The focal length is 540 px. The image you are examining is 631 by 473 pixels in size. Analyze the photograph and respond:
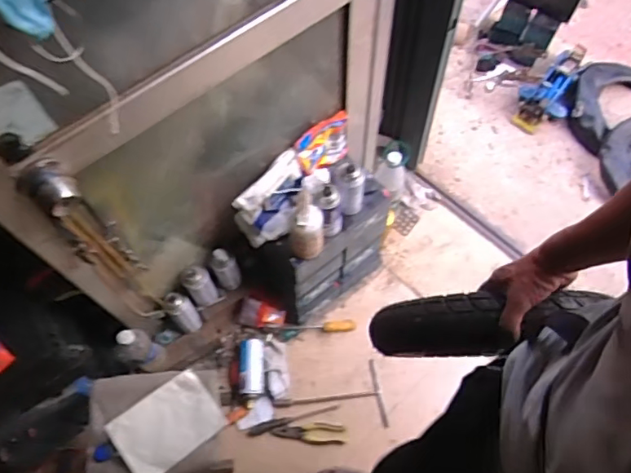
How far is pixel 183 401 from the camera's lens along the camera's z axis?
1157mm

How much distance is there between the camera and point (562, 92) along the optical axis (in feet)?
6.758

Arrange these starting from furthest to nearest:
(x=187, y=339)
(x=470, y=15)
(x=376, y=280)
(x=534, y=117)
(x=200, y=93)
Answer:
(x=470, y=15)
(x=534, y=117)
(x=376, y=280)
(x=187, y=339)
(x=200, y=93)

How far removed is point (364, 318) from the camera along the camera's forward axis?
158.9 cm

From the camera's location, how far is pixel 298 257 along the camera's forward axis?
1.226 metres

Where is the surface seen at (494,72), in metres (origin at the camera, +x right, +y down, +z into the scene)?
(0.717, -0.658, 2.147)

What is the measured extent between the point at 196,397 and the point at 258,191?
1.532 feet

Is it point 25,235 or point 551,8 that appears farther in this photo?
point 551,8

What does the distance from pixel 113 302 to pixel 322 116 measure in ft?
2.077

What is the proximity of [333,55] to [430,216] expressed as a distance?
0.787 m

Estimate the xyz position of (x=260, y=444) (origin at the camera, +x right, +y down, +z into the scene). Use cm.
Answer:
(-14.5, 54.6, 140.9)

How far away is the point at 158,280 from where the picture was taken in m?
1.265

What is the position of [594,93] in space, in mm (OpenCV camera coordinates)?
(1095, -561, 2101)

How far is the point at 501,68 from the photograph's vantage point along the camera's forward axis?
2.153 metres

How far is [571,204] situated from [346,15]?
1232 millimetres

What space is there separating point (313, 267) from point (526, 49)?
1.514 meters

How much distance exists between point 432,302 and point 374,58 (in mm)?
738

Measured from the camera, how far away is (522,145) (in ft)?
6.703

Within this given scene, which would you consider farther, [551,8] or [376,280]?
[551,8]

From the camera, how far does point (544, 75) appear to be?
6.818ft

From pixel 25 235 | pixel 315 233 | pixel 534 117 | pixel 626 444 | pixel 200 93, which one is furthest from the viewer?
pixel 534 117

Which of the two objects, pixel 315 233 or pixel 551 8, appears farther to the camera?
pixel 551 8

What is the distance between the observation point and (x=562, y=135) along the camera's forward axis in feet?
6.838
